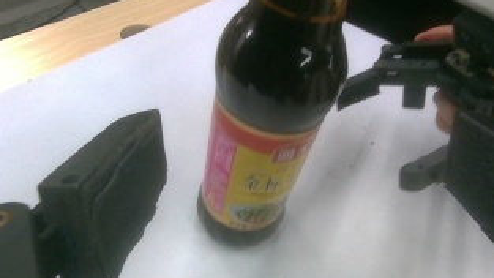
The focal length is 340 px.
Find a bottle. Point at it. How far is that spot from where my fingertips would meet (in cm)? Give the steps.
Where the fingertips would meet: pixel (300, 128), depth ~ 11.4 cm
Bottle: pixel (281, 63), depth ~ 14.4 cm
Ahead = object depth - fingertip depth = 14.4 - 11.4 = 3.0 cm
Right of the fingertips ~ -0.5 cm
Down from the fingertips ~ -2.5 cm
Total distance = sqrt(ahead**2 + right**2 + down**2) = sqrt(3.0**2 + (-0.5)**2 + (-2.5)**2) = 3.9 cm
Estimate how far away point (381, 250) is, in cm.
27.8
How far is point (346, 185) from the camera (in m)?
0.318
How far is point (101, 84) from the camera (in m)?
0.343
